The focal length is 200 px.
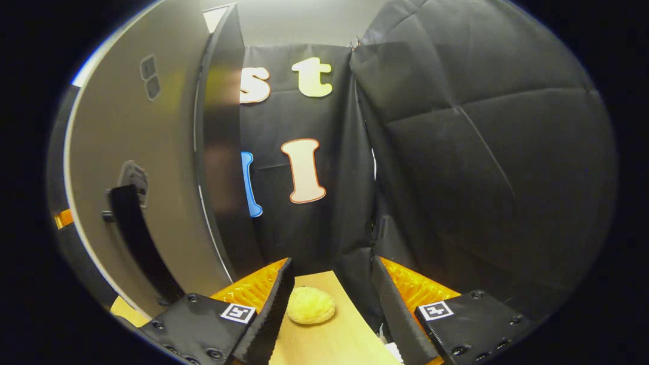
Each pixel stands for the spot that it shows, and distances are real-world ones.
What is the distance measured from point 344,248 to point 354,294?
35.3cm

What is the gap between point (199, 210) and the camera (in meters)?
0.272

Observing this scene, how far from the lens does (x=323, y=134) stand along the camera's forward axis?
2.802ft

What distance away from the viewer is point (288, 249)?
2.806 feet

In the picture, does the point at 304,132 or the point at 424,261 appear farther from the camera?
the point at 304,132

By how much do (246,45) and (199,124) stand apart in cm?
88.4

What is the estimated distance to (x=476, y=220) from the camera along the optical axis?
12.65 inches

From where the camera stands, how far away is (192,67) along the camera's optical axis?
0.699 ft

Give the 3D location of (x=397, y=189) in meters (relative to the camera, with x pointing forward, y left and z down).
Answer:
(0.678, -0.273, 0.032)

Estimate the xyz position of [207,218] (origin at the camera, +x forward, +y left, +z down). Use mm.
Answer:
(281, 200, 70)

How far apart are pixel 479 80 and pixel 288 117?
0.742m

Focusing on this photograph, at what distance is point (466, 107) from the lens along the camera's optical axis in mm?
281

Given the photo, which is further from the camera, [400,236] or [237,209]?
[400,236]

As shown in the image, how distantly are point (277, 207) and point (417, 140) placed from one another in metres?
0.628

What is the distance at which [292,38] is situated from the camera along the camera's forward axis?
778 mm

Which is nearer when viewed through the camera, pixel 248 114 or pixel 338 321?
pixel 338 321

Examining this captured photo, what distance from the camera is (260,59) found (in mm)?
736
